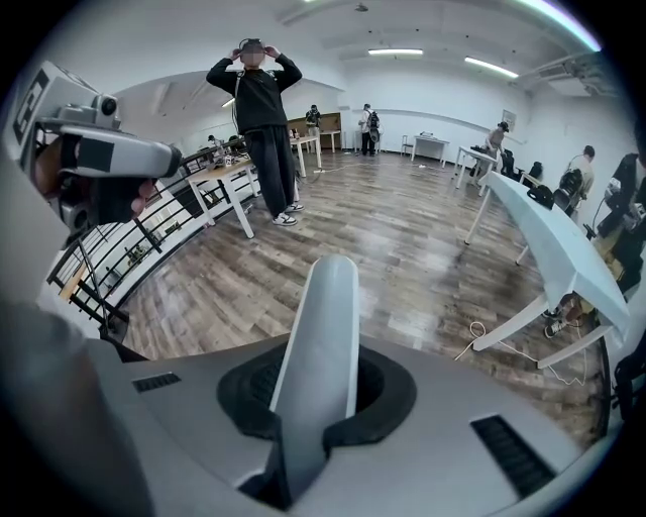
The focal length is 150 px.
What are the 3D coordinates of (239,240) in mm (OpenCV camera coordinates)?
(-904, -167, 1589)

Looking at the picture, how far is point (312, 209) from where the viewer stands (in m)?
1.902

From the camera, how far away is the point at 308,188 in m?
2.449

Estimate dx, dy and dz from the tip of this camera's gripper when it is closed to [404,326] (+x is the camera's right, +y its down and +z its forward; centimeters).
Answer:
(52.2, 38.3, 71.1)

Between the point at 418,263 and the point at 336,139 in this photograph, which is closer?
the point at 418,263

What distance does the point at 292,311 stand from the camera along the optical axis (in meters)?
0.974

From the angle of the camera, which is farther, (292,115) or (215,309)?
(292,115)

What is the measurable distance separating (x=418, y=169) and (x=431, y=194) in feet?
5.152

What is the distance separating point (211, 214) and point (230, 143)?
118.8 centimetres

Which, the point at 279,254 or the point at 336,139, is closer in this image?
the point at 279,254

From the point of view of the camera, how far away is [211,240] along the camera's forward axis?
1.672 meters

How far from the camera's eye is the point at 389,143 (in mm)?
4149

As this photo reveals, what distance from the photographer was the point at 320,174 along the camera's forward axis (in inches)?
117.31

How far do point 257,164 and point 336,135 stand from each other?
17.051ft

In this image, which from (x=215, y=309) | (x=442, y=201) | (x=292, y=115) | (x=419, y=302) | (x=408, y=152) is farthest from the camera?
(x=292, y=115)

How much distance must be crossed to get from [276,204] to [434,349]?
1799 mm

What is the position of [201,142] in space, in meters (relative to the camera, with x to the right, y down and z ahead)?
(-5.510, -5.231, 4.988)

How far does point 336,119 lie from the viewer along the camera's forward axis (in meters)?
4.353

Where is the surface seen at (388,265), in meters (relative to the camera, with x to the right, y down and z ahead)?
(0.543, 0.075, 1.160)

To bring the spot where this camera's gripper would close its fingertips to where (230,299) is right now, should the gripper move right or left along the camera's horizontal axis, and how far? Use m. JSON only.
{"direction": "left", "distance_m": 0.695}

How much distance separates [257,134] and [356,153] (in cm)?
430.8

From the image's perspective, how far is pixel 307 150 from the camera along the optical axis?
5.137 meters

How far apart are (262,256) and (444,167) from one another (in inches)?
205.43

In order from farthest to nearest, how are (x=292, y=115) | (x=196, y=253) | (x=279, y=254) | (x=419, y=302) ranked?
(x=292, y=115), (x=196, y=253), (x=279, y=254), (x=419, y=302)

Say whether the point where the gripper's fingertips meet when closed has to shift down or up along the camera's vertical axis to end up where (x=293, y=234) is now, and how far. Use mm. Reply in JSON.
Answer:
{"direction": "up", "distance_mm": 271}

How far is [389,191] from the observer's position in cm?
213.0

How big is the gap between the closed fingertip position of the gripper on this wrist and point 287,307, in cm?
96.4
